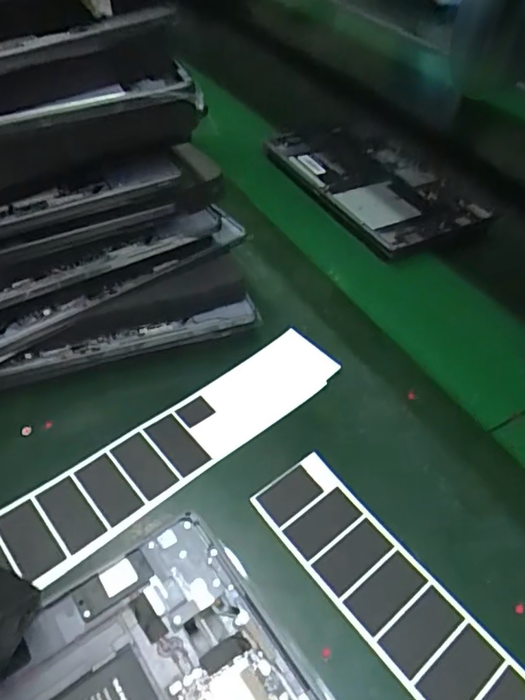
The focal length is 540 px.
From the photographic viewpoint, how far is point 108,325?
1.334ft

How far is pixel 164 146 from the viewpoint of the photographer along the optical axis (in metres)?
0.343

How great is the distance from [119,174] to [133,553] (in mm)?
232

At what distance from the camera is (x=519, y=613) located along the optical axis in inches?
12.29

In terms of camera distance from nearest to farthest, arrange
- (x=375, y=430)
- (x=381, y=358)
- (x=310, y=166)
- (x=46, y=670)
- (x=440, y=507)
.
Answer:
(x=46, y=670) < (x=440, y=507) < (x=375, y=430) < (x=381, y=358) < (x=310, y=166)

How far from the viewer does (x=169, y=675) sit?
10.35 inches

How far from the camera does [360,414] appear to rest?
1.314 ft

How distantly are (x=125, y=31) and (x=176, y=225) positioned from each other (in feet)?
0.431

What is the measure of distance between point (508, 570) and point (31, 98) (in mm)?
390

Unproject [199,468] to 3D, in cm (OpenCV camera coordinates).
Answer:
(-4.3, 8.1, 36.7)

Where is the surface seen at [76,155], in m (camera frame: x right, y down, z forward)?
(-0.111, -0.117, 0.321)

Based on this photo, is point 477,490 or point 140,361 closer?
point 477,490

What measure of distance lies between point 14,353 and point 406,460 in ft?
0.929

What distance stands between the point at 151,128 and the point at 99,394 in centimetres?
18.9

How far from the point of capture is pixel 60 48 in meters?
0.295

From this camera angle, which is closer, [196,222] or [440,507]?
[440,507]

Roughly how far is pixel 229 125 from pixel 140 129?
421 mm

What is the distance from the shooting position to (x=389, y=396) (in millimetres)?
414

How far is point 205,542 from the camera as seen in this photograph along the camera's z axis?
0.305m

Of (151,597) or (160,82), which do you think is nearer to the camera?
(151,597)

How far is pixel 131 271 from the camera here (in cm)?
40.7

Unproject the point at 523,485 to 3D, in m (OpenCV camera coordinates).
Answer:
(0.173, 0.090, 0.356)

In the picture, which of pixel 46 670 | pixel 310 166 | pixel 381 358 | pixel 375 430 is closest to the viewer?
pixel 46 670
